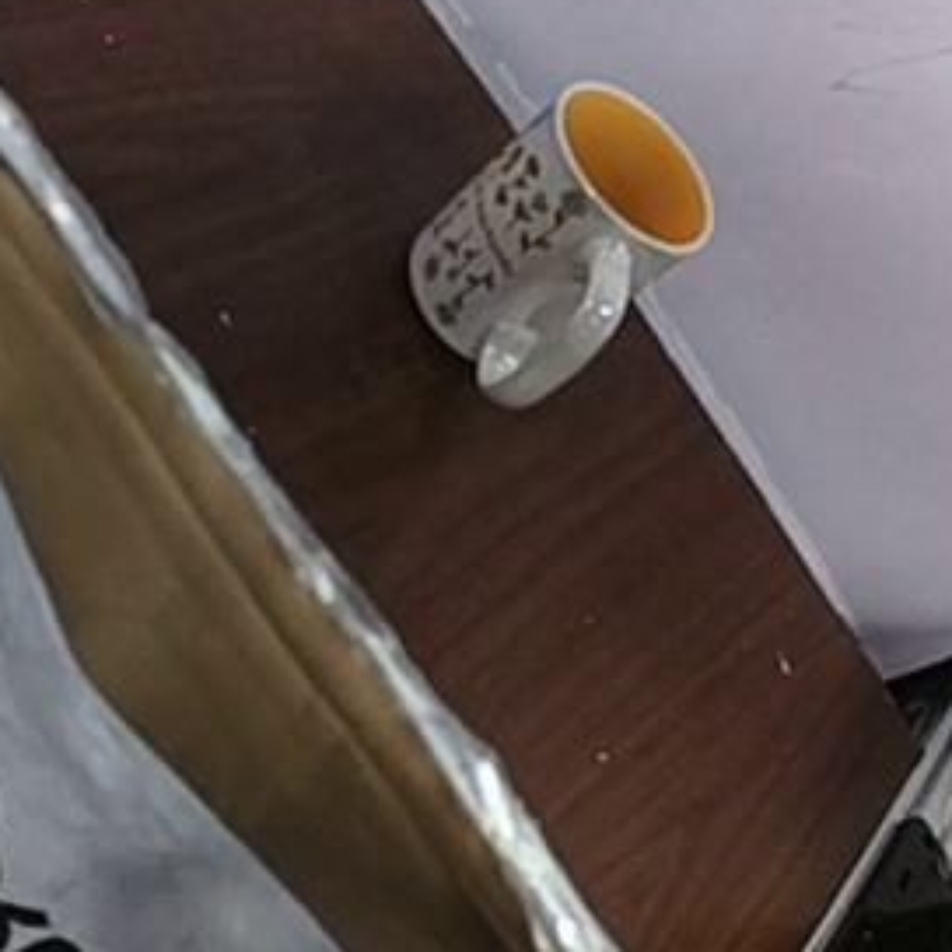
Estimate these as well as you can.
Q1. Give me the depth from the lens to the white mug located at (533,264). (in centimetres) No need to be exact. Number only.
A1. 48

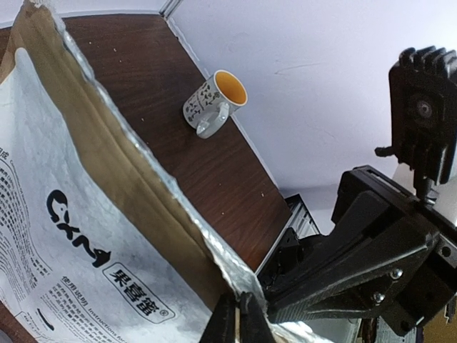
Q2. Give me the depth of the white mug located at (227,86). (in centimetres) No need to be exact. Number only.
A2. 48

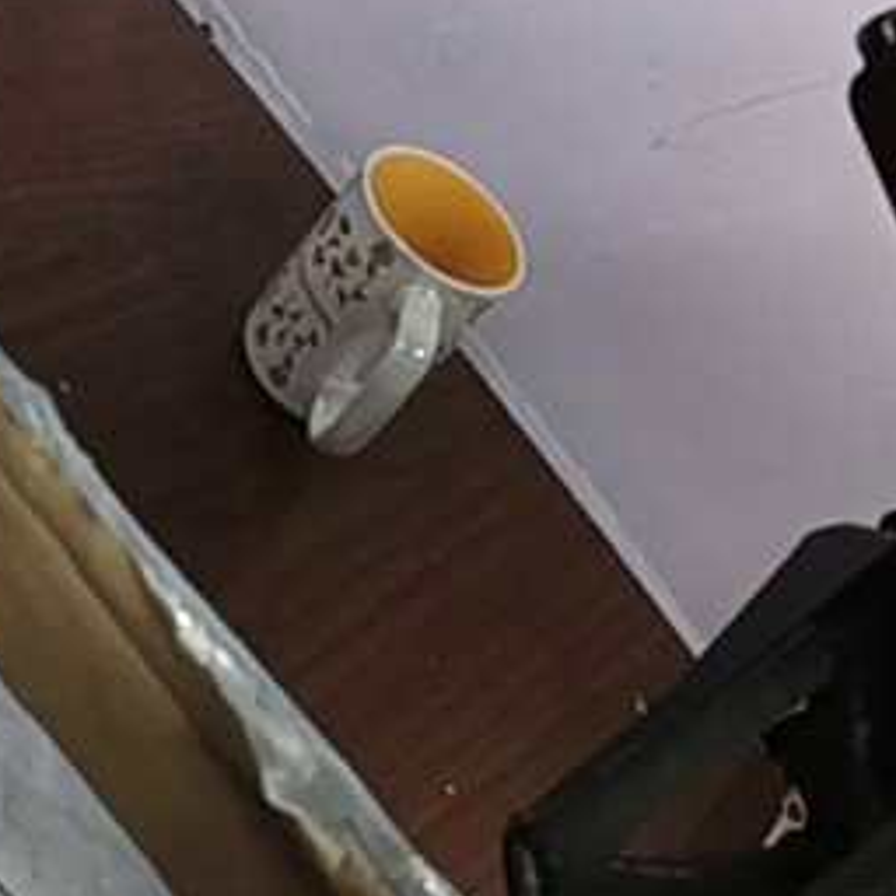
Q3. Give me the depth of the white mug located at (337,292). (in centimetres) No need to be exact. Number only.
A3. 51

